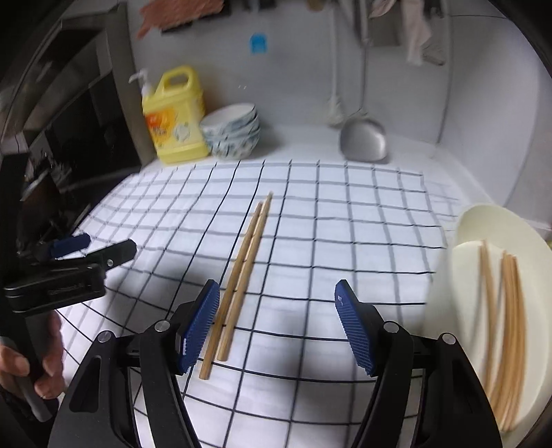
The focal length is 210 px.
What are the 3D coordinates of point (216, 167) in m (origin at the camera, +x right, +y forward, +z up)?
(-0.112, 0.368, 0.126)

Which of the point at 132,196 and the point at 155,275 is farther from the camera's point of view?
the point at 132,196

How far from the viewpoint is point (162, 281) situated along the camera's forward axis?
0.724 ft

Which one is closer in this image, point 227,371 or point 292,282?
point 227,371

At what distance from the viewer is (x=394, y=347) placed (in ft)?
0.200

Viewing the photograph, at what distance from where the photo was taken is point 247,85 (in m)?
0.369

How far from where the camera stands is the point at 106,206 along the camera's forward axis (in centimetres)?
33.3

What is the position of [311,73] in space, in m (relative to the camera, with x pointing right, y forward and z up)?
(0.070, 0.333, 0.328)

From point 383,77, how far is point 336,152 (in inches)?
8.19

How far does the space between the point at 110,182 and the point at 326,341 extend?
25.12 inches

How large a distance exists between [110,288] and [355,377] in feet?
0.983

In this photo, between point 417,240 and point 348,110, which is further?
point 348,110

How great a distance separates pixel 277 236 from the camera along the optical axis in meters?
0.257

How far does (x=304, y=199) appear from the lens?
0.303m

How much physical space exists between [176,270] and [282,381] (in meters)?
0.171

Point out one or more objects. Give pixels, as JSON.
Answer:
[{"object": "cream plate", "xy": [483, 224]}]

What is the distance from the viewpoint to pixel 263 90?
375 millimetres

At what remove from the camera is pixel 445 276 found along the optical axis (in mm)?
166
